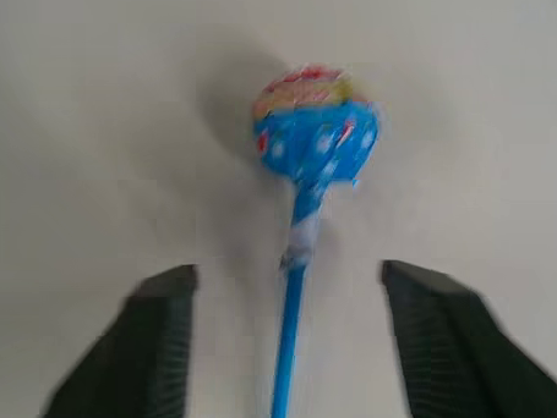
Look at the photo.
Can you tell how far the spot at pixel 326,136 is from the camera?
Answer: Approx. 11.2 centimeters
So how far away from us is the spot at pixel 191,116 in this picture?
Answer: Approx. 12.6 centimeters
What's nearer the camera in this picture, the spot at pixel 419,289 or the spot at pixel 233,243?
Answer: The spot at pixel 419,289
Find the depth of the spot at pixel 422,197.
Answer: Approx. 13.1 centimeters
In this picture, how far from the camera is the spot at pixel 244,32?
Answer: Approx. 13.1 centimeters
